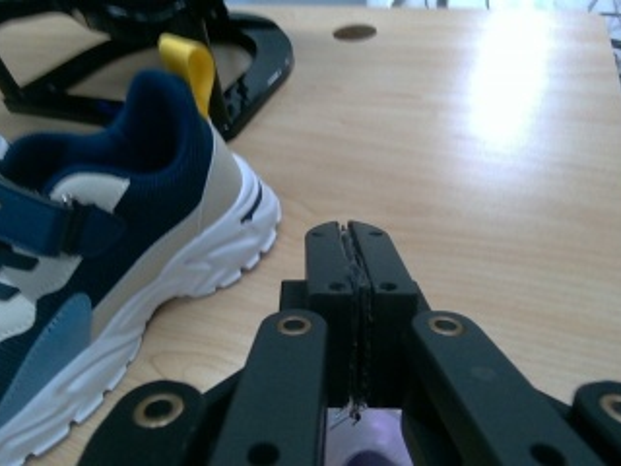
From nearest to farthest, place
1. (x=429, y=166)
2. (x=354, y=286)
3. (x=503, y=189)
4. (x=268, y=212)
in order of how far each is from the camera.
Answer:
(x=354, y=286)
(x=268, y=212)
(x=503, y=189)
(x=429, y=166)

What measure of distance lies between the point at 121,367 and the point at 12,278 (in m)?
0.066

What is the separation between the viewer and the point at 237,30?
0.477m

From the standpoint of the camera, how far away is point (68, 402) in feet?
0.600

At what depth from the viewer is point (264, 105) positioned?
377 mm

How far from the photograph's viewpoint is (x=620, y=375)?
7.19 inches

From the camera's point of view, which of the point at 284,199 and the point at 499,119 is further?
the point at 499,119

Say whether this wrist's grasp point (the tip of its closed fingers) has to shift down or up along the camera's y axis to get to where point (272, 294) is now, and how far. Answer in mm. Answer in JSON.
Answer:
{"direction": "down", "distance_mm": 27}

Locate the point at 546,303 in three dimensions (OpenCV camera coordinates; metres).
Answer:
(0.118, 0.035, 0.211)

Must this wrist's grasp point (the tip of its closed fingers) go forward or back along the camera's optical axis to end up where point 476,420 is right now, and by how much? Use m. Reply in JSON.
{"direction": "back", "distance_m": 0.063}

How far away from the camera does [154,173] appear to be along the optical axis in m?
0.183

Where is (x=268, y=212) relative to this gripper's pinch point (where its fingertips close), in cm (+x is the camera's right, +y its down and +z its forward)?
(-3.2, -1.8, 13.2)

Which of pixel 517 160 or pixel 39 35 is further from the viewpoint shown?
pixel 39 35

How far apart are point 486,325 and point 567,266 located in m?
0.061

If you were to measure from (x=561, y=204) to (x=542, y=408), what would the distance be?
0.243 metres

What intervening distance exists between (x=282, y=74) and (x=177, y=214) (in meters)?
0.250

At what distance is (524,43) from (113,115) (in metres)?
0.396

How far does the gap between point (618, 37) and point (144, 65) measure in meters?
1.918

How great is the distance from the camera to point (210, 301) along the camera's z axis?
231mm

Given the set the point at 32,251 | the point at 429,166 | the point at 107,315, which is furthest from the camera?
the point at 429,166

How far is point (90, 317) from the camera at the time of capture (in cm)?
18.2

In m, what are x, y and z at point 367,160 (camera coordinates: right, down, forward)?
(0.041, -0.053, 0.307)

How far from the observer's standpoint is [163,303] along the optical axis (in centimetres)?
23.3

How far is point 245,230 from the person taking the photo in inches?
9.13

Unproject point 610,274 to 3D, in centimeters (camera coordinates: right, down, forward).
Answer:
(15.6, 2.2, 21.8)

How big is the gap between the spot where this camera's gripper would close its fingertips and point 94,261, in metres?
0.115

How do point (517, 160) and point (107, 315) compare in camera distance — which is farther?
point (517, 160)
